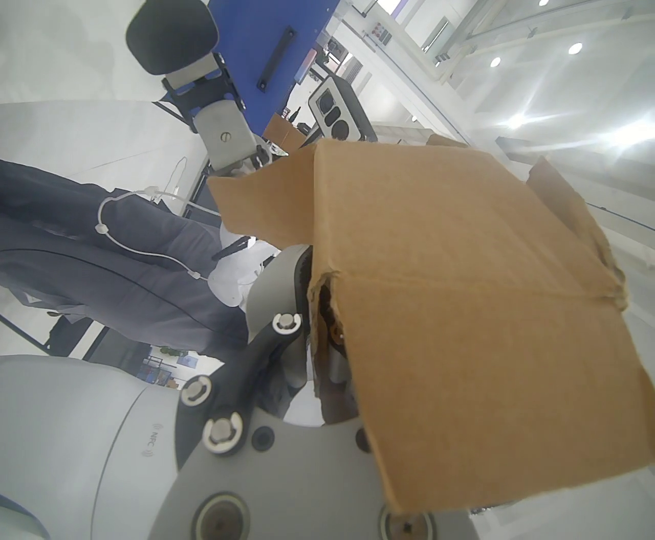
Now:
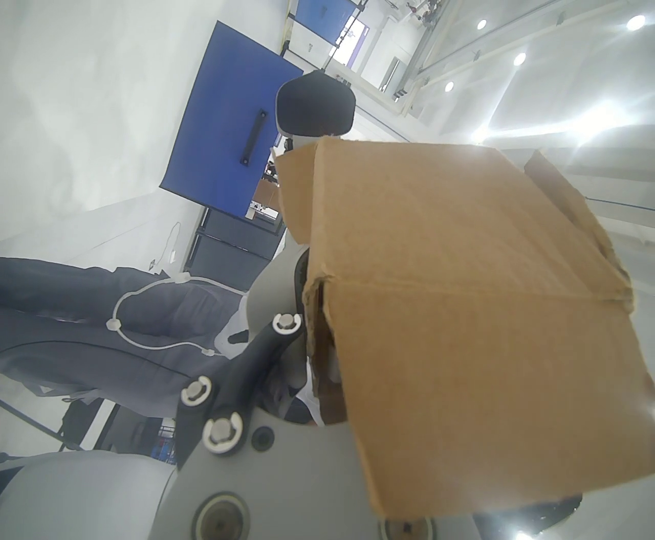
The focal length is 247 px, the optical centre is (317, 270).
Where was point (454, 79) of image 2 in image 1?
[502, 54]
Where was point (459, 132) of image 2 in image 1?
[496, 114]
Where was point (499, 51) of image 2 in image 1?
[555, 34]
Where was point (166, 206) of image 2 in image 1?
[174, 138]
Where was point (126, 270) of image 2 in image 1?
[124, 193]
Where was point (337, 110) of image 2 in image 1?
moved
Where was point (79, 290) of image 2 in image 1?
[73, 204]
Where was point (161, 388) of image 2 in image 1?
[148, 315]
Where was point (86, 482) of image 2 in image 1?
[57, 385]
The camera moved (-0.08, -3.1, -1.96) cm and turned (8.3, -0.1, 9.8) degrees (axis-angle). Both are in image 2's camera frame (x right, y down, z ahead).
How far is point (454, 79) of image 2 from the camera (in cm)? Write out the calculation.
Match in image 1: (502, 54)
Lens distortion: too large to triangulate
Estimated depth ~ 490.1 cm
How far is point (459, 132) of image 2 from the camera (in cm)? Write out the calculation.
Match in image 1: (496, 114)
Lens distortion: too large to triangulate
Estimated depth ~ 492.1 cm
